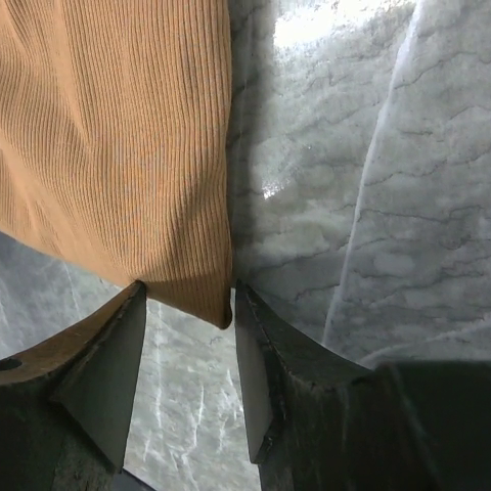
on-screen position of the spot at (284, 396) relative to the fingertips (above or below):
below
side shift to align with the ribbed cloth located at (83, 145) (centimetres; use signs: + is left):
4
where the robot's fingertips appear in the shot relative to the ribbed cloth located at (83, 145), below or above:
below
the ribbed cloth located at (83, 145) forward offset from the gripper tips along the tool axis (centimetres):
3
